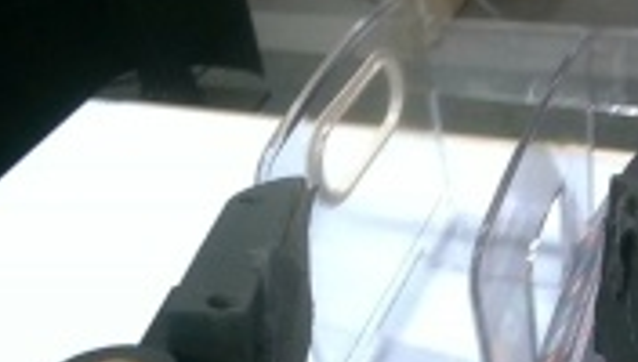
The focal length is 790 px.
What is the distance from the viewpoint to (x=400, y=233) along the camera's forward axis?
1.376 ft

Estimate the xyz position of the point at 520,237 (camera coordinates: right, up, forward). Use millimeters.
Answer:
(75, -21, 287)

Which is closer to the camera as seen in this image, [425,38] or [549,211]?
[549,211]

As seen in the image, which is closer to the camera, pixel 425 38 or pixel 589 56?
pixel 589 56

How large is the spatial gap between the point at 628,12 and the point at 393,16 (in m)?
1.610

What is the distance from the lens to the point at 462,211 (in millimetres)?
443

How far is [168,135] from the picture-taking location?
1.923 ft

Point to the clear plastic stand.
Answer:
(418, 240)

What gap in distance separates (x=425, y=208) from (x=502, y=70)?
0.097 meters

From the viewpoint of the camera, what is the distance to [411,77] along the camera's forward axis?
0.367 metres

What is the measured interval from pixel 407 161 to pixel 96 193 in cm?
24.4

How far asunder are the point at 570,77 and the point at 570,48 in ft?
0.041

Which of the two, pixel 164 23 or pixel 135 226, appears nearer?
pixel 135 226

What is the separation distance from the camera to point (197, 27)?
1632mm

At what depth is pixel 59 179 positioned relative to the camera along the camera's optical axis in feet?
1.875

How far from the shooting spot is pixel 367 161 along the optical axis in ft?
1.122

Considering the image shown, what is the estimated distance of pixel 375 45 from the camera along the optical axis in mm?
338

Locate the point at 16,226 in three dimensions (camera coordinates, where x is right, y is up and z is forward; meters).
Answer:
(-0.198, -0.030, 0.539)
